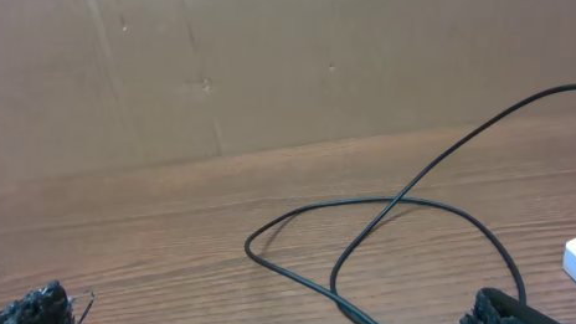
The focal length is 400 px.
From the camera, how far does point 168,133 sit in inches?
25.36

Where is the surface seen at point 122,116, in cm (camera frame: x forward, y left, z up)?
(63.8, 26.6, 7.4)

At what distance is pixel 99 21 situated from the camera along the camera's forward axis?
1.902 feet

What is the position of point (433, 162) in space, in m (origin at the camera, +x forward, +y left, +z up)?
(0.505, -0.181, 0.000)

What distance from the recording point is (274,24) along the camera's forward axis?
0.564 metres

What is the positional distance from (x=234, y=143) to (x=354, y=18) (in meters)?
0.260

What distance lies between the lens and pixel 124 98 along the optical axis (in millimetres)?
626

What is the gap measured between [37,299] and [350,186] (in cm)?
43.3

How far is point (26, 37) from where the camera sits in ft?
1.958

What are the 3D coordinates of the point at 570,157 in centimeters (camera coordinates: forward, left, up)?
(46.7, -32.5, 0.6)

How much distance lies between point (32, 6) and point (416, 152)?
1.932 ft

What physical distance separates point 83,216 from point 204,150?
20.2 cm

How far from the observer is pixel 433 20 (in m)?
0.546

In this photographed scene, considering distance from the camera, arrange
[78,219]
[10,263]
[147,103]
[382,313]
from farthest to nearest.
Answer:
[147,103] → [78,219] → [10,263] → [382,313]

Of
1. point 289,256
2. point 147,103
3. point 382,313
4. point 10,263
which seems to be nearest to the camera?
point 382,313

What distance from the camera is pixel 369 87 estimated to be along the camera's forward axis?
59.0 centimetres

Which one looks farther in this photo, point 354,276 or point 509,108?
point 509,108

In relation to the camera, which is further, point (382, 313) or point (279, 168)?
point (279, 168)

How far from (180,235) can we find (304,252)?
15.5cm

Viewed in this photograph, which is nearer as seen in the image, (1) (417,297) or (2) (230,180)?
(1) (417,297)

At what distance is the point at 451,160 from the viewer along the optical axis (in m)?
0.509

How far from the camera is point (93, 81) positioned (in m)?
0.618

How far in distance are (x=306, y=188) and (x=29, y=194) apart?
18.59 inches
